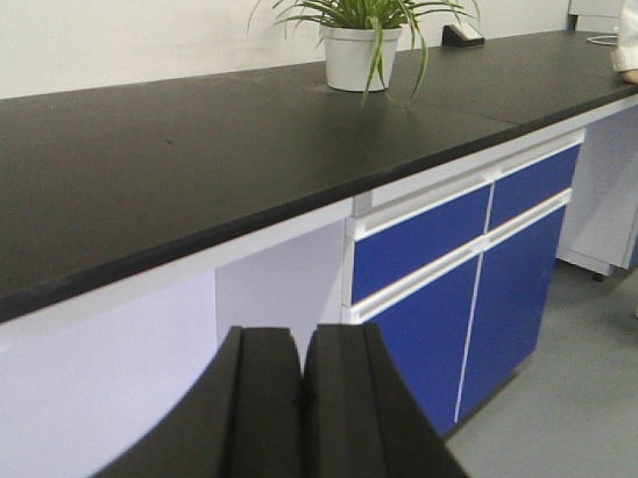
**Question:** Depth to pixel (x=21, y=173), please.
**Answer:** Depth: 0.721 m.

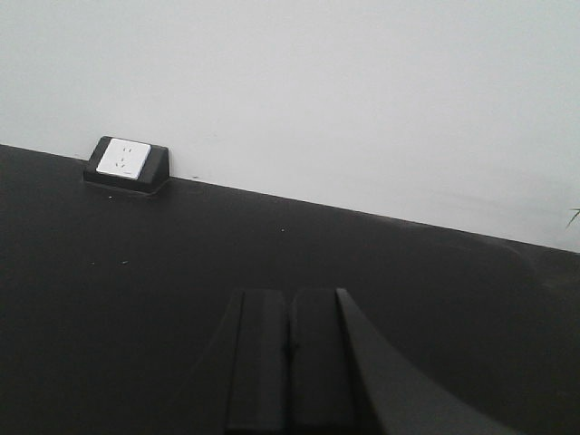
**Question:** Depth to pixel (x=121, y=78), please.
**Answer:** Depth: 0.916 m.

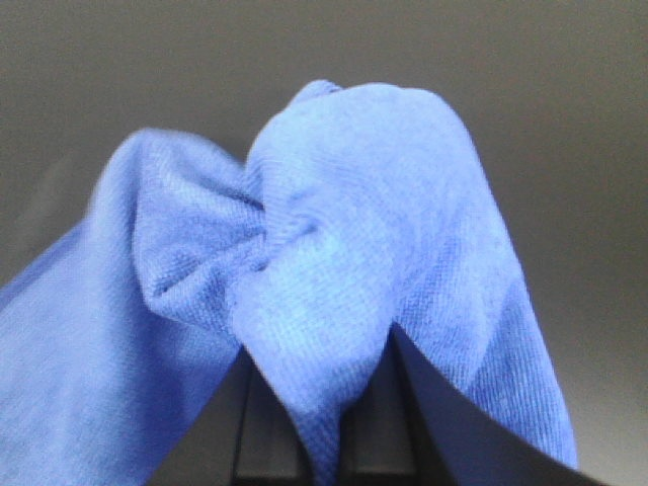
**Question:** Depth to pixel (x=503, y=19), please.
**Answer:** Depth: 0.211 m.

